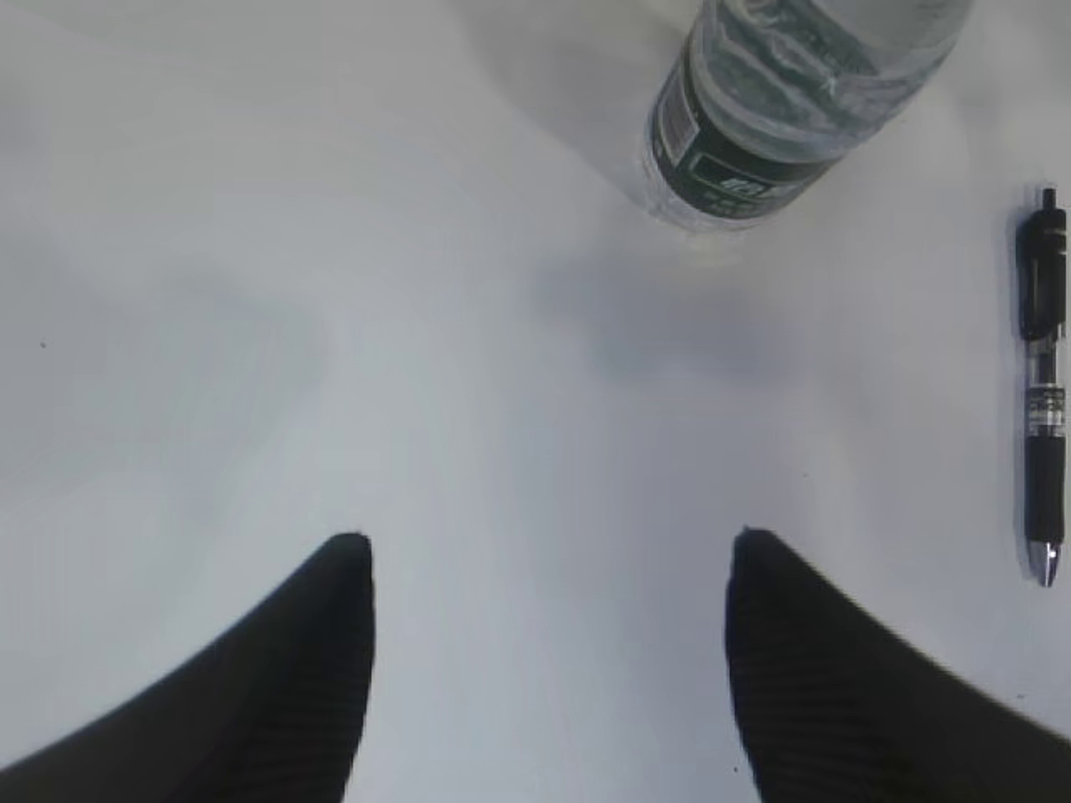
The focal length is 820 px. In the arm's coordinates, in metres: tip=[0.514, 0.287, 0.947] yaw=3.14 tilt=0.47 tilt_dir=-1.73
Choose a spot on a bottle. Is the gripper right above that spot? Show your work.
Bottle: pixel (778, 84)
Going straight down, the gripper lands at: (505, 513)
Offset right in the image ≈ 0.058 m
Offset up in the image ≈ 0.106 m
Image right, in the arm's axes = (cos(yaw), sin(yaw)) = (cos(3.14), sin(3.14)) = (-1.000, 0.002)
Image up, in the arm's axes = (-sin(yaw), cos(yaw)) = (-0.002, -1.000)
Move = offset right × image right + offset up × image up = 0.058 × (-1.000, 0.002) + 0.106 × (-0.002, -1.000) = (-0.058, -0.106) m
Goal = tip + move = (0.514, 0.287) + (-0.058, -0.106) = (0.456, 0.181) m
Length of the move = √((-0.058)² + (-0.106)²) = 0.121 m
Lined up (within 0.02 m)? 0.121 ≥ 0.02, so no
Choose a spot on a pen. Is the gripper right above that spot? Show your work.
Pen: pixel (1043, 235)
Going straight down, the gripper lands at: (505, 513)
Offset right in the image ≈ 0.189 m
Offset up in the image ≈ 0.099 m
Image right, in the arm's axes = (cos(yaw), sin(yaw)) = (cos(3.14), sin(3.14)) = (-1.000, 0.002)
Image up, in the arm's axes = (-sin(yaw), cos(yaw)) = (-0.002, -1.000)
Move = offset right × image right + offset up × image up = 0.189 × (-1.000, 0.002) + 0.099 × (-0.002, -1.000) = (-0.189, -0.099) m
Goal = tip + move = (0.514, 0.287) + (-0.189, -0.099) = (0.325, 0.188) m
Length of the move = √((-0.189)² + (-0.099)²) = 0.213 m
Lined up (within 0.02 m)? 0.213 ≥ 0.02, so no
